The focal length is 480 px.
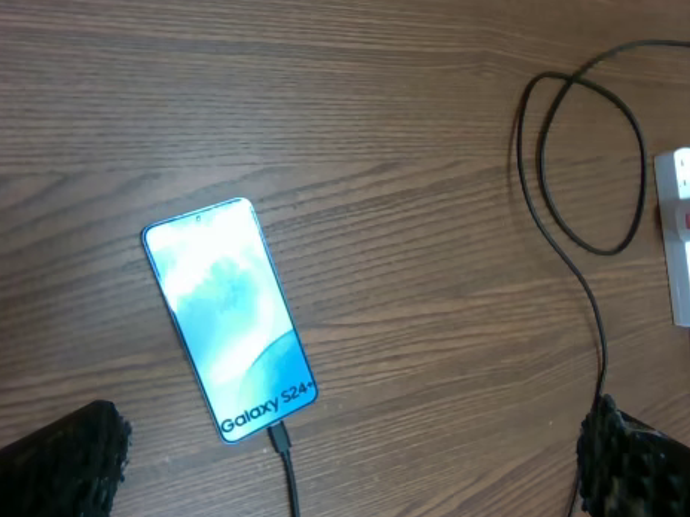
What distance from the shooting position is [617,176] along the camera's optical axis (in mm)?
522

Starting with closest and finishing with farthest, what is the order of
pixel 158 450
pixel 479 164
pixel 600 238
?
pixel 158 450 < pixel 479 164 < pixel 600 238

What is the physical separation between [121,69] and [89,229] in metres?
0.107

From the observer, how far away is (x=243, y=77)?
0.351 meters

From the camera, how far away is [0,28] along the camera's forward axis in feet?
0.955

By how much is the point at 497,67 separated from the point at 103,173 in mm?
355

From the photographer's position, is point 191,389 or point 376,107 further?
point 376,107

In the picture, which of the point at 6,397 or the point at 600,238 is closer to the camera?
the point at 6,397

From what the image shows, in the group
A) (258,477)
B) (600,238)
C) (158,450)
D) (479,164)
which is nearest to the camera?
(158,450)

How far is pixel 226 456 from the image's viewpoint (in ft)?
1.107

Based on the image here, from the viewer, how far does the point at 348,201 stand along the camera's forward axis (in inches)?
15.08

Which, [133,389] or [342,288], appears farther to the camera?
[342,288]

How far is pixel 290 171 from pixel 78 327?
0.577ft

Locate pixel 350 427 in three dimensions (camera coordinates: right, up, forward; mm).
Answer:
(4, -132, 377)

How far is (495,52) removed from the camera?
0.453 meters

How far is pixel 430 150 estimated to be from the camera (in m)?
0.417

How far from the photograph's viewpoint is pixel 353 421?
0.379 meters

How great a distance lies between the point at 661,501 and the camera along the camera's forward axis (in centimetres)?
7.4

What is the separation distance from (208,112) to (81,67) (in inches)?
3.18

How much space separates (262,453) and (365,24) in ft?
1.130

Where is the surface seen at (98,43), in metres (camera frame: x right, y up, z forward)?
(-0.158, 0.138, 0.313)

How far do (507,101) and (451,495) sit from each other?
365mm

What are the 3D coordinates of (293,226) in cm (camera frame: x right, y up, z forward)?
(-3.8, 2.4, 36.3)
